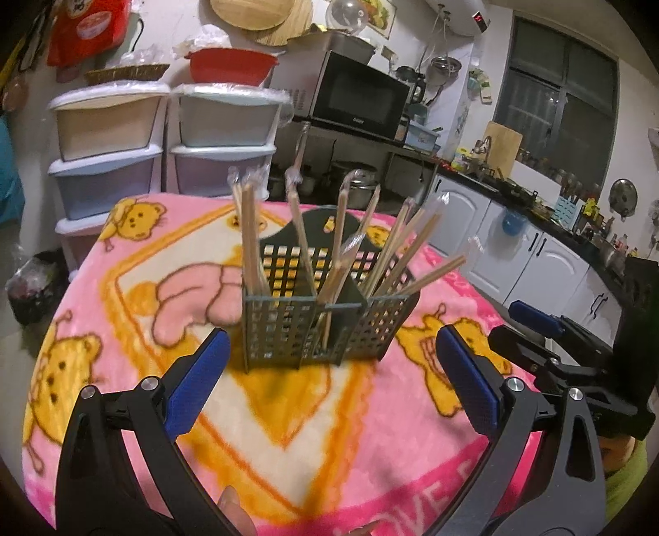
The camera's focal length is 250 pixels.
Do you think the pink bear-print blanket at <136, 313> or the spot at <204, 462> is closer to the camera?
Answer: The spot at <204, 462>.
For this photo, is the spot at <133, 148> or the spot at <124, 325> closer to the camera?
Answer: The spot at <124, 325>.
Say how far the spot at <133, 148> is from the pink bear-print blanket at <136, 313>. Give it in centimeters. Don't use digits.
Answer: Forty-nine centimetres.
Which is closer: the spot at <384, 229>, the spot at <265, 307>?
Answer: The spot at <265, 307>.
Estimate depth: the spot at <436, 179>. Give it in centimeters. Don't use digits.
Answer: One hundred fifty-seven centimetres.
